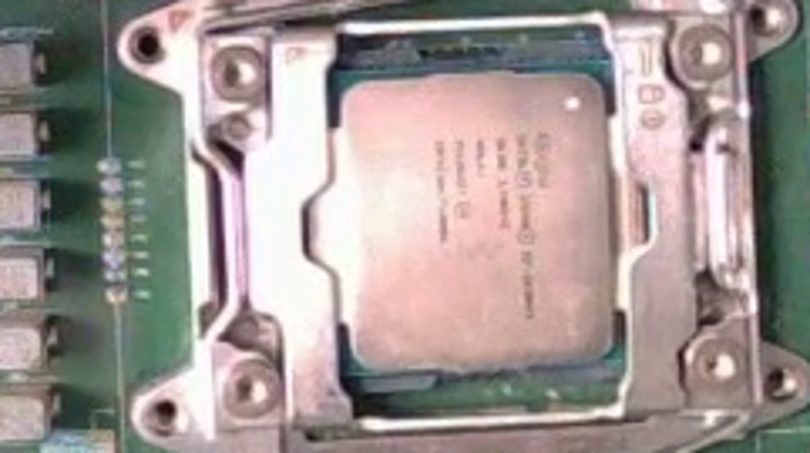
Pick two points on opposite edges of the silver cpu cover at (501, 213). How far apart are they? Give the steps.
Real size ≈ 8.3 cm
Edges: (191, 228), (752, 202)
Size in the image = sqrt((752 - 191)^2 + (228 - 202)^2) = 562 px
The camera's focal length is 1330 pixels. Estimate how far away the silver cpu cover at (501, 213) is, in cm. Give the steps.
Distance = focal length * real size / size in the image = 1330 * 8.3 / 562 = 19.6 cm
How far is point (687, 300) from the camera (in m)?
0.195
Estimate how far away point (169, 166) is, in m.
0.201
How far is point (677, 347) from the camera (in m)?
0.195
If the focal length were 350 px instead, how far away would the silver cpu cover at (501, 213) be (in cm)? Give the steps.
Distance = focal length * real size / size in the image = 350 * 8.3 / 562 = 5.2 cm
